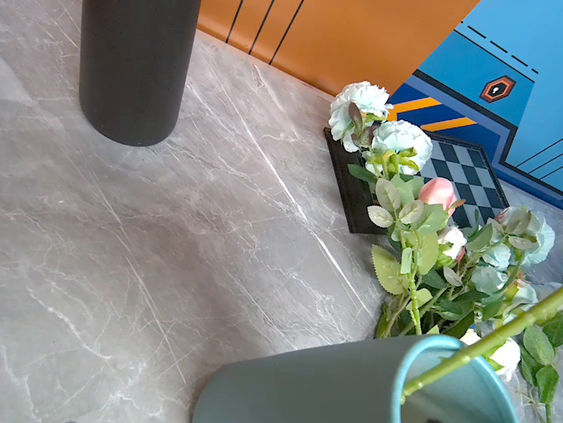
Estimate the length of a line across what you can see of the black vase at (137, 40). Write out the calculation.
Actual size ≈ 9.0 cm
Opposite edges: (81, 37), (192, 44)
Size in the image = √((192 - 81)² + (44 - 37)²) = 111 px
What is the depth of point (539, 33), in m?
0.470
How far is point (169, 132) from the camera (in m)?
0.370
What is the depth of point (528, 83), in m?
0.532
